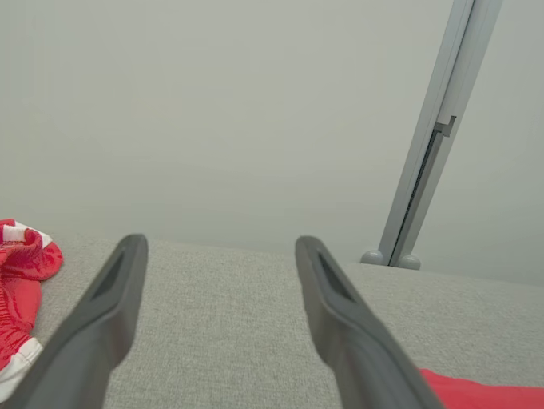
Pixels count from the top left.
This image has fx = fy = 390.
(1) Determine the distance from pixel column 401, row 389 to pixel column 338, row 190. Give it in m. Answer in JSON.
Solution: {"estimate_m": 0.659}
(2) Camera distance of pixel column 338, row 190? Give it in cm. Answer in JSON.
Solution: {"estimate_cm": 71.5}
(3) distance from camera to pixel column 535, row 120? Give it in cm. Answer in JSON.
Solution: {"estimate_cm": 67.7}
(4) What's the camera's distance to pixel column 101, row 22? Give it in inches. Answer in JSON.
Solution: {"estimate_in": 23.6}
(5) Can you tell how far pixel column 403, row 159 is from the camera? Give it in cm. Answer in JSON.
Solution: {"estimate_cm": 69.8}
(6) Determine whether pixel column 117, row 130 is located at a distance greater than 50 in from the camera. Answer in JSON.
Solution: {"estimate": false}
